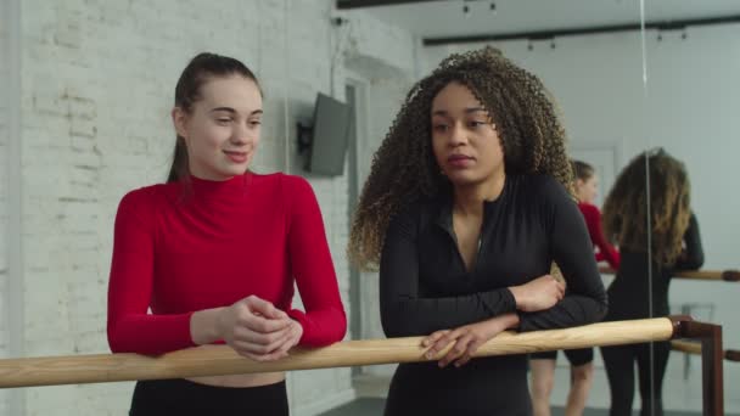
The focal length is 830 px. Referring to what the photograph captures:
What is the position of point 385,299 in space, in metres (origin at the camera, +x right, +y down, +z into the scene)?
(0.03, 0.17, 1.56)

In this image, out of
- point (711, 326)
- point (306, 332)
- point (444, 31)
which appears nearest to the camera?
point (306, 332)

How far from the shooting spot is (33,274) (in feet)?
9.38

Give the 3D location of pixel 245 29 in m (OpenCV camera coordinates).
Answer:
(-0.52, -0.75, 3.48)

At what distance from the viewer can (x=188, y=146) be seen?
153 centimetres

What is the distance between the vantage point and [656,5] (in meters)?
3.23

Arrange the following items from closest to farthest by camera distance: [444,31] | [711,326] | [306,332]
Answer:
[306,332]
[711,326]
[444,31]

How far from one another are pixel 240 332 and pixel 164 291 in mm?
279

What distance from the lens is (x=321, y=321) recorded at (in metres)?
1.39

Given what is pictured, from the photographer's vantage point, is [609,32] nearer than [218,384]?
No

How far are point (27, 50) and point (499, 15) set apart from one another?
1.71m

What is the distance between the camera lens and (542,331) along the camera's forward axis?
4.94 feet

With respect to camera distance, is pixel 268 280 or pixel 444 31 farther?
pixel 444 31

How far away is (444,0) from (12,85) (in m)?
1.62

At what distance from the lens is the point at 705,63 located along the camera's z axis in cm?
317

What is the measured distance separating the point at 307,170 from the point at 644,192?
1.34m

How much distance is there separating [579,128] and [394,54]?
721 mm

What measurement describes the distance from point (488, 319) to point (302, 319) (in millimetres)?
351

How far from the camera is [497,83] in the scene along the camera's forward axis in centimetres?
163

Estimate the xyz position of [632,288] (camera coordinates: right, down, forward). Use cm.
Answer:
(99, 31, 314)

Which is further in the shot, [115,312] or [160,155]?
[160,155]

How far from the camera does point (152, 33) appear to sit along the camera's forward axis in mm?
3145

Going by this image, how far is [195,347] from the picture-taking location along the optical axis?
4.57 ft
